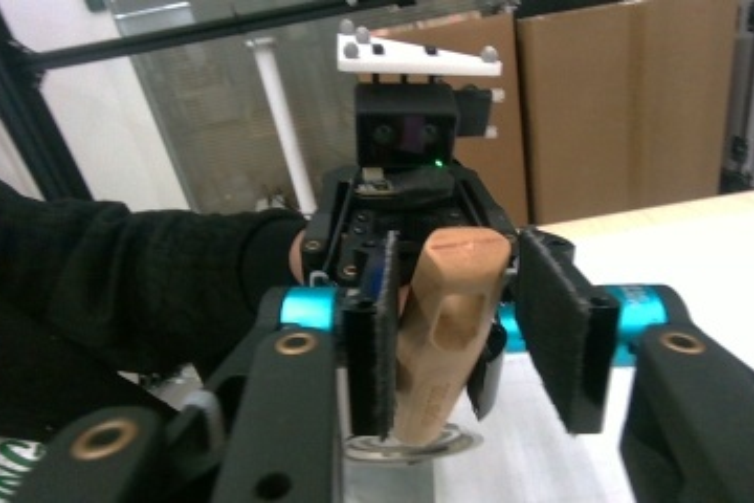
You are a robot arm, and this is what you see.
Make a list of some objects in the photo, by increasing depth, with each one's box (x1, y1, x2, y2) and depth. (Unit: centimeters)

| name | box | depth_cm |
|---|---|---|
| cardboard box | [517, 0, 737, 224] | 171.2 |
| cardboard box | [383, 15, 530, 226] | 187.7 |
| white pole | [247, 38, 316, 216] | 195.8 |

